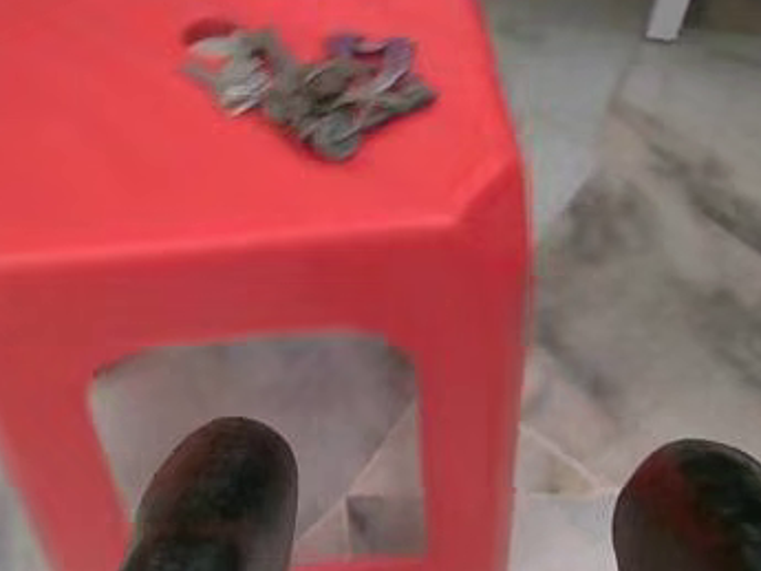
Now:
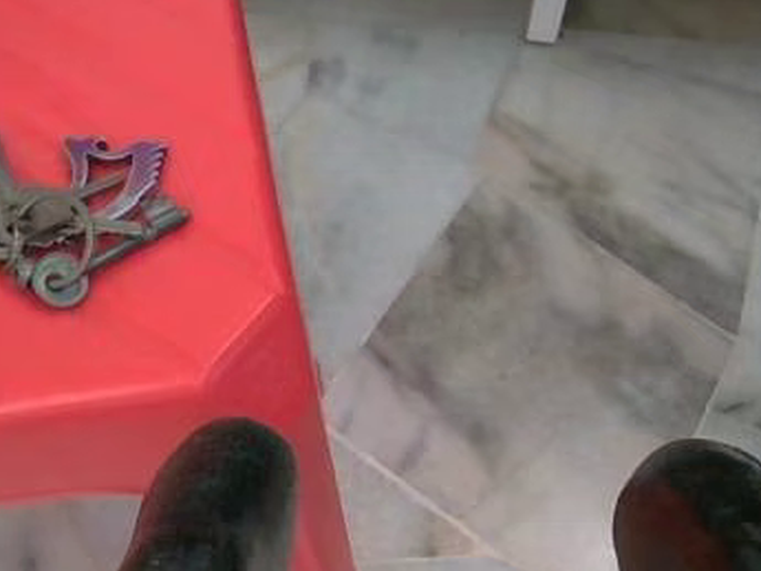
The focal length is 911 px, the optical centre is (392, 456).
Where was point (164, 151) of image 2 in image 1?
[413, 45]
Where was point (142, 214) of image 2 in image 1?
[400, 91]
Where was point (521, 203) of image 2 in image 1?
[641, 184]
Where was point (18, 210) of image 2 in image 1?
[305, 78]
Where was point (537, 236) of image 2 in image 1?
[655, 214]
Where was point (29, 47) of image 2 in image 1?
out of view
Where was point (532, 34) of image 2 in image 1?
[653, 32]
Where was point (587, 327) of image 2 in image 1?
[703, 298]
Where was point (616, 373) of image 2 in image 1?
[731, 340]
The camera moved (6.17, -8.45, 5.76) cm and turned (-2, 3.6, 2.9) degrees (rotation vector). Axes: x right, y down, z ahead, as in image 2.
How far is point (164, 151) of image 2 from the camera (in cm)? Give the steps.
Same point in image 1: (413, 45)
Lens distortion: small
With the camera's turn undone = (413, 45) rotated by (2, -3.6, -2.9) degrees = (334, 6)
Parallax in x = 334 - 164 = 170 px
Pixels from centre = 334 - 392 = -58 px
Depth = (focal length * move right - pixels from centre * move ahead) / parallax = (911 * 6.17 - (-58) * 5.76) / 170 = (5620.87 - (-334.08)) / 170 = 5954.95 / 170 = 35.0 cm
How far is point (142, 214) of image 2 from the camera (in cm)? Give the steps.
Same point in image 1: (400, 91)
Lens distortion: small
With the camera's turn undone = (400, 91) rotated by (2, -3.6, -2.9) degrees = (323, 54)
Parallax in x = 323 - 142 = 181 px
Pixels from centre = 323 - 392 = -69 px
Depth = (focal length * move right - pixels from centre * move ahead) / parallax = (911 * 6.17 - (-69) * 5.76) / 181 = (5620.87 - (-397.44)) / 181 = 6018.31 / 181 = 33.3 cm
